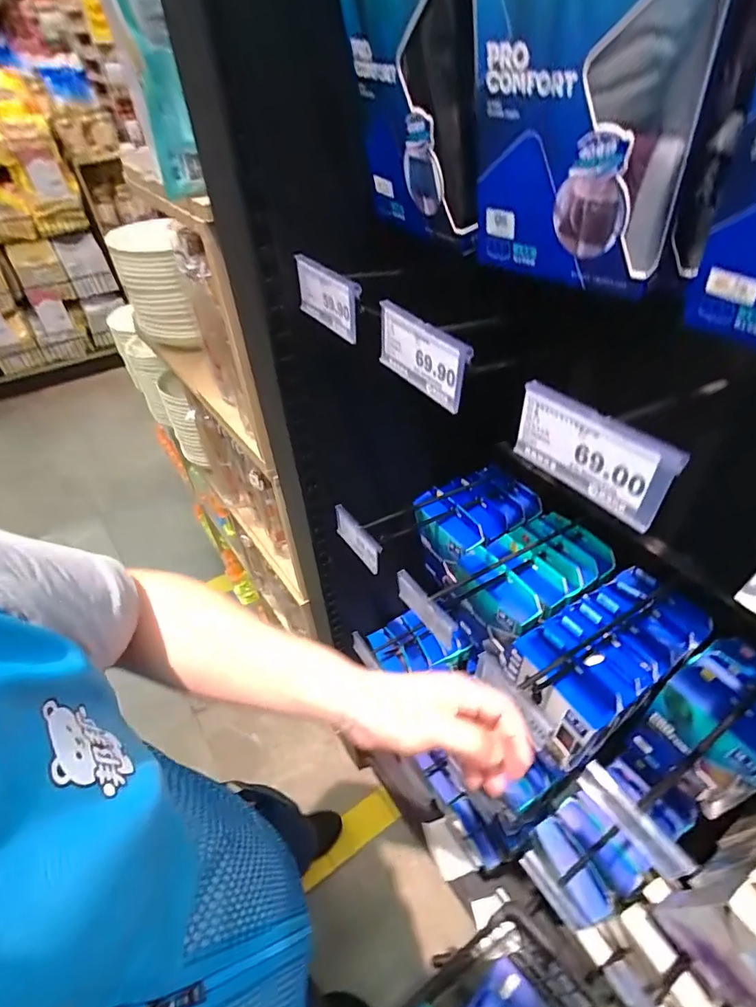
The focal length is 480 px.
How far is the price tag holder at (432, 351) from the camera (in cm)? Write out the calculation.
Opposite edges: (380, 305), (472, 356)
Physical size: about 7.8 cm
Apparent size = sqrt((472 - 380)^2 + (356 - 305)^2) = 105 px
Depth = focal length * physical size / apparent size = 480 * 7.8 / 105 = 35.7 cm
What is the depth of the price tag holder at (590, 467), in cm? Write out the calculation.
Opposite edges: (521, 411), (666, 495)
Physical size: about 9.7 cm
Apparent size = sqrt((666 - 521)^2 + (495 - 411)^2) = 168 px
Depth = focal length * physical size / apparent size = 480 * 9.7 / 168 = 27.7 cm
